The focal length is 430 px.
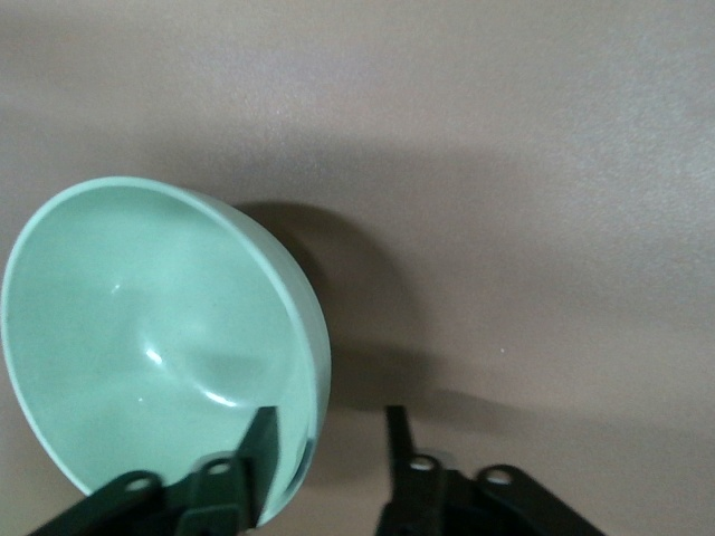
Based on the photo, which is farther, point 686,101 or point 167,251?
point 167,251

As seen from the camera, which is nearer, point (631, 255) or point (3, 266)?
point (631, 255)

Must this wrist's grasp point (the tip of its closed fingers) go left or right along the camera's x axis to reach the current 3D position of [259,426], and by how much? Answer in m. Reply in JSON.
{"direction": "left", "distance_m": 0.023}

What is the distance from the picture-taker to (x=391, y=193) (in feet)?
0.546

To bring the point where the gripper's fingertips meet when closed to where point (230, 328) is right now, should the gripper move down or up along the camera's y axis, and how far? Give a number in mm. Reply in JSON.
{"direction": "up", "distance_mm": 34}

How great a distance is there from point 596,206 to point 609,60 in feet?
0.150

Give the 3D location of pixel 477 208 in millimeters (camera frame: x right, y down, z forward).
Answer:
(43, -22, 158)

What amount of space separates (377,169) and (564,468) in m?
0.138

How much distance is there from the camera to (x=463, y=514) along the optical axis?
104mm

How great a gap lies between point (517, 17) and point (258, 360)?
6.44 inches

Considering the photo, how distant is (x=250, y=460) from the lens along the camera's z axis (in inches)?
4.86

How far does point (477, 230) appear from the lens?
15.9 centimetres

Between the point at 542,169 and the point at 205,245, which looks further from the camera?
the point at 205,245

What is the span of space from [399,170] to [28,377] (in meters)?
0.165

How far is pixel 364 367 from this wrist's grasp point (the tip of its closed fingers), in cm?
3.1

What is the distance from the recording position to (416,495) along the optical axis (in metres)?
0.100

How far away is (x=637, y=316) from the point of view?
0.149 metres

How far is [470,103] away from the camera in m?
0.151

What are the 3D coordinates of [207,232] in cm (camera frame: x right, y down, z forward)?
(-6.4, -1.5, 18.1)

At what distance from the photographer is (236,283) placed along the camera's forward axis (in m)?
0.185

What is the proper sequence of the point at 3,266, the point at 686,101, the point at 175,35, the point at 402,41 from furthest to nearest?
1. the point at 3,266
2. the point at 175,35
3. the point at 402,41
4. the point at 686,101

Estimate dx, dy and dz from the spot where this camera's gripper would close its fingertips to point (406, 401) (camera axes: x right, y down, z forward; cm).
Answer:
(3.0, -0.4, 1.9)

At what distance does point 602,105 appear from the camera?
0.139m

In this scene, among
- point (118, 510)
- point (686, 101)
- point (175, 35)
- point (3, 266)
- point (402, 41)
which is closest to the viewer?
point (118, 510)

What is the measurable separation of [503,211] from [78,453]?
0.620ft

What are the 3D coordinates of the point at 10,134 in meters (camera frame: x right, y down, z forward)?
(-0.178, -0.069, 0.219)

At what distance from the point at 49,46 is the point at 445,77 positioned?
0.185 meters
